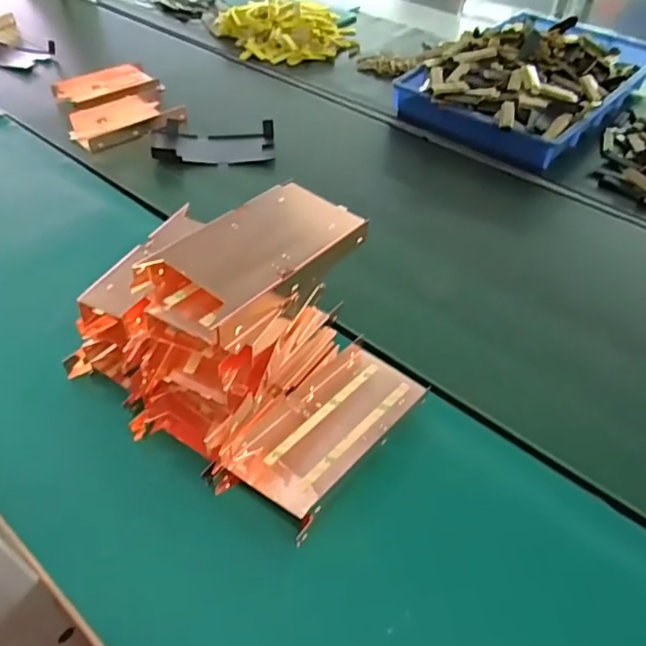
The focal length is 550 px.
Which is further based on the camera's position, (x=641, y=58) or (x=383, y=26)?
(x=383, y=26)

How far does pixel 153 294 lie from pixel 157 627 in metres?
0.244

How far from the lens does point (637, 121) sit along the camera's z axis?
842mm

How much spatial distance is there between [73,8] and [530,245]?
3.698ft

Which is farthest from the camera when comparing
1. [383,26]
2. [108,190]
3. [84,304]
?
[383,26]

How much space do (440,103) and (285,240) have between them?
0.520 m

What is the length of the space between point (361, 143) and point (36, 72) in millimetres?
595

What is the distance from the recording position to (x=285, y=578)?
406 millimetres

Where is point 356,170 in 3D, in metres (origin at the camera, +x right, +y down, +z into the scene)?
(0.052, -0.241, 0.886)

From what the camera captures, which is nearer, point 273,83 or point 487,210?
point 487,210

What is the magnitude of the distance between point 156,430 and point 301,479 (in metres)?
0.147

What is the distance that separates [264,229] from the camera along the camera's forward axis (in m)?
0.422

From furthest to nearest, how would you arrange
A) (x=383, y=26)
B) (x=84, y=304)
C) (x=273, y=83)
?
(x=383, y=26) > (x=273, y=83) > (x=84, y=304)

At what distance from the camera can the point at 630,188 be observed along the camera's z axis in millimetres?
744

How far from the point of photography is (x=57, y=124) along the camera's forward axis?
2.834 ft

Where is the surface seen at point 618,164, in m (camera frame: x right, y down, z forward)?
(0.404, -0.215, 0.774)

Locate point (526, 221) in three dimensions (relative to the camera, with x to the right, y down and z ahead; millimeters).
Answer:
(276, -138, 762)

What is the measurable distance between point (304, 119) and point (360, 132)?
0.104 m

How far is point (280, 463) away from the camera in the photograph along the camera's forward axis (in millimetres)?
434

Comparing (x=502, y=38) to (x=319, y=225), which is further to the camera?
(x=502, y=38)

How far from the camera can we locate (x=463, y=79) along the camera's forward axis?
2.744ft

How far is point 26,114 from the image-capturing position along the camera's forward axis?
35.57 inches

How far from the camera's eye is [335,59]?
101.8 centimetres
